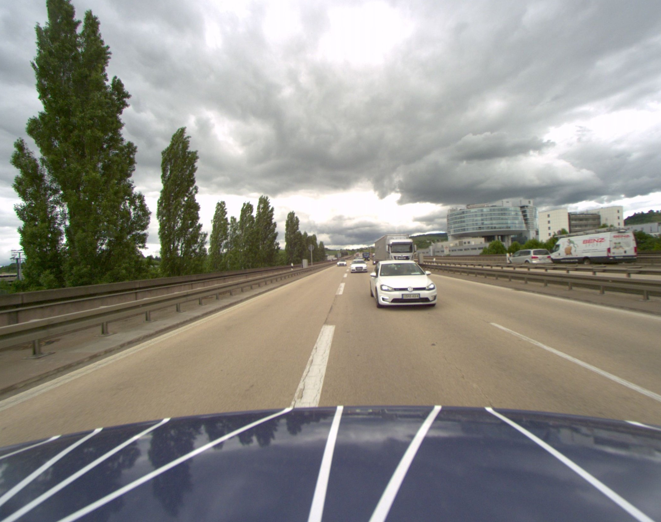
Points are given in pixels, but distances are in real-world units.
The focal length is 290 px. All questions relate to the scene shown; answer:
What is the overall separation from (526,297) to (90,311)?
13.6m

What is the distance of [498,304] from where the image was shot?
369 inches

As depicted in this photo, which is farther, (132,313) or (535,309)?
(535,309)

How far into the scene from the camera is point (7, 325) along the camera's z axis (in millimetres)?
5499

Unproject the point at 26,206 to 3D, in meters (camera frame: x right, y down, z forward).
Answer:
(-17.63, -3.17, 17.50)

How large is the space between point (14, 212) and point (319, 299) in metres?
18.8

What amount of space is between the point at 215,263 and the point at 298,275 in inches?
697

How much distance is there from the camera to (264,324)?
7.76 m

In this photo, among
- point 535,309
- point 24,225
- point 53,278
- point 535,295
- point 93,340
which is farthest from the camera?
point 24,225

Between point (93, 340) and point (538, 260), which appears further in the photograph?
point (538, 260)

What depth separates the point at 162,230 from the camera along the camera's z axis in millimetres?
28514

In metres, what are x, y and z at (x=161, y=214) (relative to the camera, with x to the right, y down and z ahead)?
(-16.21, -4.43, 28.50)

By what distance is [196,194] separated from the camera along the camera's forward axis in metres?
31.8

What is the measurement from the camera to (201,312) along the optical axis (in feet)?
31.7

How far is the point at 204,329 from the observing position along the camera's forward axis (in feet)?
24.6

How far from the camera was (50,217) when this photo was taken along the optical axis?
1932cm

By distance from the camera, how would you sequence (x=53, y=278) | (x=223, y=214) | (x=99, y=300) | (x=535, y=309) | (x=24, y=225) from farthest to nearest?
1. (x=223, y=214)
2. (x=24, y=225)
3. (x=53, y=278)
4. (x=535, y=309)
5. (x=99, y=300)

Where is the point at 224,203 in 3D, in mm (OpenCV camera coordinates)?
(-14552, -7878, 40520)

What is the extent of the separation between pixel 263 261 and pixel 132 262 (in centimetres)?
4235

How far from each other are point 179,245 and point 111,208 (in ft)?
37.7

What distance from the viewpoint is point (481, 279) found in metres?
16.7

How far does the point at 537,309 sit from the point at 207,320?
9691 mm

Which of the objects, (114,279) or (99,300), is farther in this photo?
(114,279)
